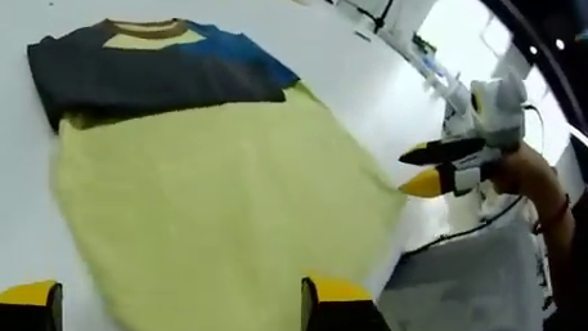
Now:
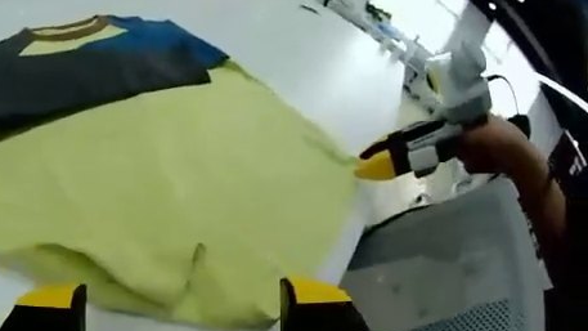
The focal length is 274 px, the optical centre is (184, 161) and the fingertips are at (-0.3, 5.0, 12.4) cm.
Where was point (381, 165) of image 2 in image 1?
[429, 182]
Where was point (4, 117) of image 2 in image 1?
[99, 105]
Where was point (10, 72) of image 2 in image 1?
[99, 61]
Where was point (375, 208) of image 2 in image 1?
[412, 235]
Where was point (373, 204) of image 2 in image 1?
[412, 231]
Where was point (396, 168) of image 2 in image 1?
[443, 186]
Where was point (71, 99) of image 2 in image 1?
[161, 99]
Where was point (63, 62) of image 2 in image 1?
[149, 60]
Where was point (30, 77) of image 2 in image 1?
[118, 70]
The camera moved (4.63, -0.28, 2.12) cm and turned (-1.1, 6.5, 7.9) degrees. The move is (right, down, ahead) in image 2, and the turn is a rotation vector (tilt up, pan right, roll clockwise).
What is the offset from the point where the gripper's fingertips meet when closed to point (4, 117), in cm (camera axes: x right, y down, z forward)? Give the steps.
Same point in image 1: (99, 105)
Lens distortion: too large to triangulate
Estimated depth ≈ 19.1 cm
Right of the camera ≈ -15.0 cm
Down from the camera ≈ -3.7 cm
From the fingertips = (right, down, depth) - fingertips = (-15.0, -3.7, 19.1) - (-0.3, 5.0, 12.4) = (-14.7, -8.7, 6.7) cm
Would the fingertips close on that exact spot? no
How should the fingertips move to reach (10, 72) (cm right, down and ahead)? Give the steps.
Same point in image 1: (99, 61)
Lens distortion: too large to triangulate
Estimated depth ≈ 23.9 cm
Right of the camera ≈ -18.5 cm
Down from the camera ≈ -9.5 cm
From the fingertips = (right, down, depth) - fingertips = (-18.5, -9.5, 23.9) - (-0.3, 5.0, 12.4) = (-18.2, -14.5, 11.5) cm
Would the fingertips close on that exact spot? no
